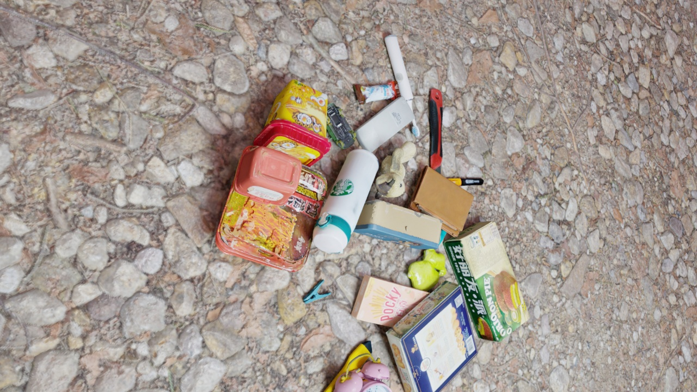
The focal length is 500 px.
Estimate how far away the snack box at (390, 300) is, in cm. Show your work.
Endpoints: (362, 278), (426, 295)
Real span: about 13.0 cm
Span in pixels = sqrt((426 - 362)^2 + (295 - 278)^2) = 66 px
Depth = focal length * real span / span in pixels = 500 * 13.0 / 66 = 98.5 cm
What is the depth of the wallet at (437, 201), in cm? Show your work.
Endpoints: (416, 186), (467, 219)
Real span: about 12.7 cm
Span in pixels = sqrt((467 - 416)^2 + (219 - 186)^2) = 61 px
Depth = focal length * real span / span in pixels = 500 * 12.7 / 61 = 104.1 cm
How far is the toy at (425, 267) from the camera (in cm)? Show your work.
Endpoints: (443, 254), (412, 286)
Real span: about 9.2 cm
Span in pixels = sqrt((443 - 412)^2 + (286 - 254)^2) = 45 px
Depth = focal length * real span / span in pixels = 500 * 9.2 / 45 = 102.2 cm
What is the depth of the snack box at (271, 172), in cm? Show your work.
Endpoints: (237, 167), (298, 185)
Real span: about 9.8 cm
Span in pixels = sqrt((298 - 237)^2 + (185 - 167)^2) = 64 px
Depth = focal length * real span / span in pixels = 500 * 9.8 / 64 = 76.6 cm
